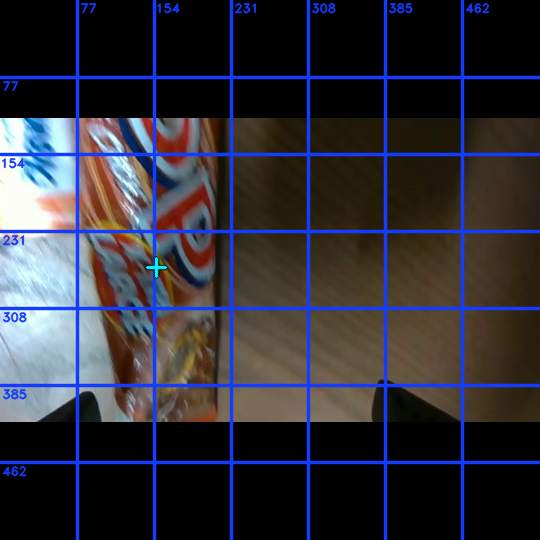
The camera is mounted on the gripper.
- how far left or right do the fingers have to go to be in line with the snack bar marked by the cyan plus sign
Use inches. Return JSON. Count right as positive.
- {"right_in": -0.8}
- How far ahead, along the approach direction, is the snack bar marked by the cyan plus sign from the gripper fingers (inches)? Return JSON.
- {"estimate_in": 0.6}
